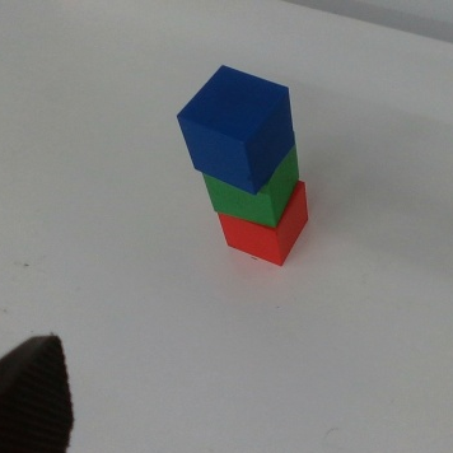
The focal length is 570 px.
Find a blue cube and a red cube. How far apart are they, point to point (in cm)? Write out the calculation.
Blue cube: at (234, 116), depth ≈ 34.8 cm
Red cube: at (265, 242), depth ≈ 42.5 cm
Gap across the image ≈ 8.1 cm
Depth gap = 42.5 - 34.8 = 7.7 cm
Total distance = √(gap across the image² + depth gap²) = √(8.1² + 7.7²) = 11.2 cm
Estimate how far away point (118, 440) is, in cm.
38.1
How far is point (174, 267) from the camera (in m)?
0.449
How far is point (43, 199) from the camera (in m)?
0.505
